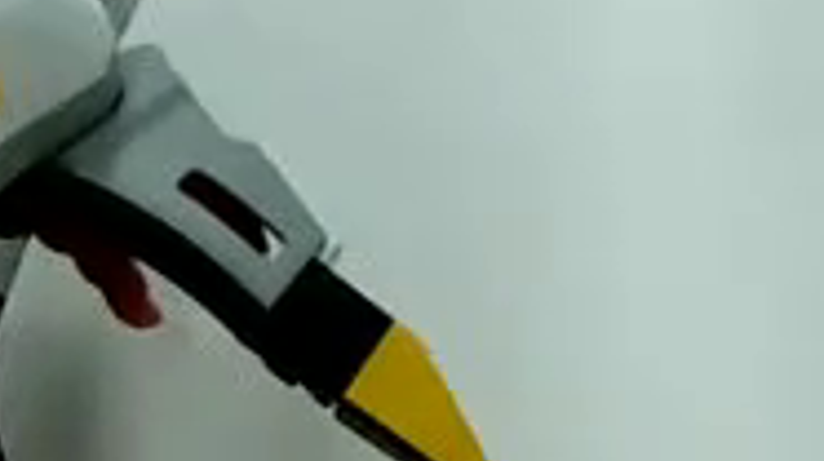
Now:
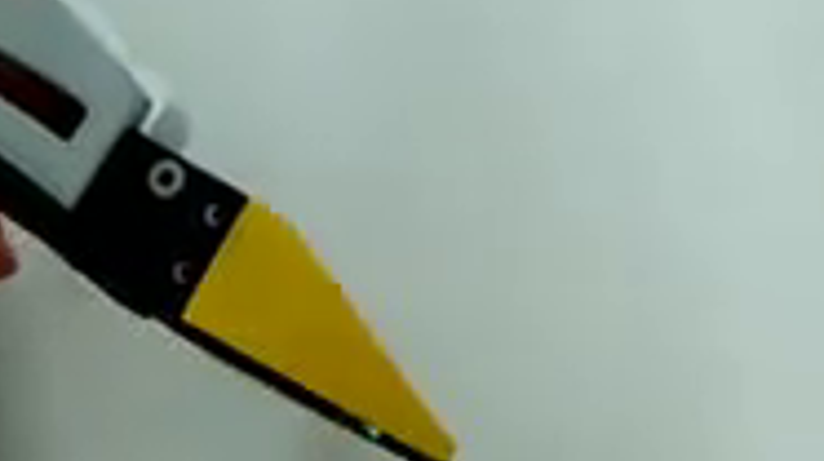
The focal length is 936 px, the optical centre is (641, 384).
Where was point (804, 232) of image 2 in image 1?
[753, 364]
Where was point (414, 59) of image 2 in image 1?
[469, 192]
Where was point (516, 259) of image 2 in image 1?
[541, 362]
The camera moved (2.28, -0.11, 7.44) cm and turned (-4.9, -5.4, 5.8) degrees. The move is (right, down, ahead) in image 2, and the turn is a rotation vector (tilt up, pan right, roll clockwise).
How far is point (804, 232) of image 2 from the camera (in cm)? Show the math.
Same point in image 1: (753, 364)
Lens distortion: small
Corrected for the turn = (753, 364) rotated by (4.9, 5.4, -5.8) degrees = (838, 267)
Parallax in y = 267 - 232 = 35 px
Pixels from centre = 267 - 384 = -117 px
Depth = (focal length * move down - pixels from centre * move ahead) / parallax = (936 * (-0.11) - (-117) * 7.44) / 35 = (-102.96 - (-870.48)) / 35 = 767.52 / 35 = 21.9 cm
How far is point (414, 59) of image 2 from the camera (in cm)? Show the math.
Same point in image 1: (469, 192)
Lens distortion: too large to triangulate
Estimated depth ≈ 22.9 cm
